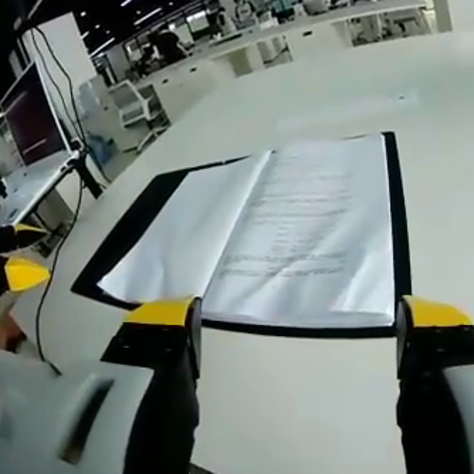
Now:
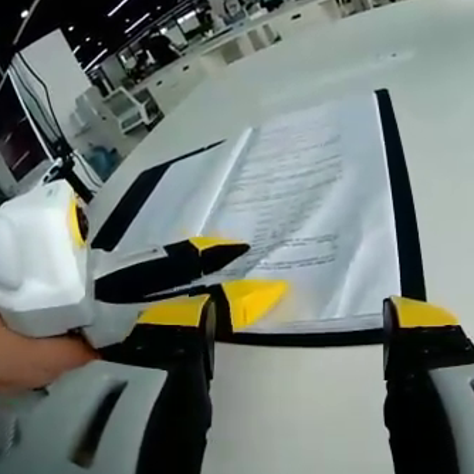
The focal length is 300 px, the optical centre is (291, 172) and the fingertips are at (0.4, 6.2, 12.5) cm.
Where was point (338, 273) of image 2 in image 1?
[344, 282]
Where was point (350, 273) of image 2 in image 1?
[354, 283]
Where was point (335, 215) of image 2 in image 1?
[345, 238]
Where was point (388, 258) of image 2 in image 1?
[385, 273]
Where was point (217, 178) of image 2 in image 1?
[241, 192]
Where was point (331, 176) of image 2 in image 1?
[343, 207]
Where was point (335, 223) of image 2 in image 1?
[345, 244]
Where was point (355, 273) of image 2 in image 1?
[358, 283]
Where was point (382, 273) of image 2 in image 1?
[380, 284]
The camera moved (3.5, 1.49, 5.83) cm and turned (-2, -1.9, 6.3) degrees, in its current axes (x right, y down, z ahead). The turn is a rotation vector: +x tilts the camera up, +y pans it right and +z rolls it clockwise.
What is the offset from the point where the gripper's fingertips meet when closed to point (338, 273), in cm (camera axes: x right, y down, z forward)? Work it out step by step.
Match in image 1: (344, 282)
Lens distortion: too large to triangulate
Depth by eye ≈ 18.0 cm
Right of the camera ≈ 2.9 cm
Down from the camera ≈ 6.4 cm
Offset = (right, down, depth) - fingertips = (2.9, 6.4, 18.0) - (0.4, 6.2, 12.5) = (2.5, 0.2, 5.5) cm
Would closing now pinch that exact spot? no
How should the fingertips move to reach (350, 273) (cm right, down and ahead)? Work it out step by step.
Match in image 1: (354, 283)
Lens distortion: too large to triangulate
Depth by eye ≈ 17.6 cm
Right of the camera ≈ 3.6 cm
Down from the camera ≈ 6.3 cm
Offset = (right, down, depth) - fingertips = (3.6, 6.3, 17.6) - (0.4, 6.2, 12.5) = (3.2, 0.1, 5.1) cm
Would closing now pinch that exact spot? no
